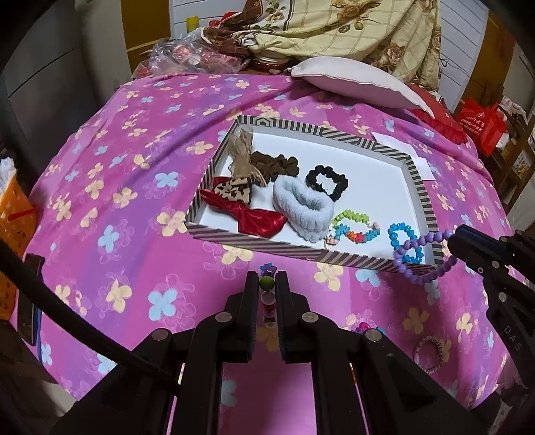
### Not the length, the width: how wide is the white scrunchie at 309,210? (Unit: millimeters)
47 millimeters

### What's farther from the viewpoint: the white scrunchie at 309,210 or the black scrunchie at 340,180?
The black scrunchie

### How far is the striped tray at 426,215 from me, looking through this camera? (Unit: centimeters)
25.3 centimeters

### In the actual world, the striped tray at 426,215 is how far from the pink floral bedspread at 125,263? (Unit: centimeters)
43.4 centimeters

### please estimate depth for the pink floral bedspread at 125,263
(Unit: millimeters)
210 millimeters

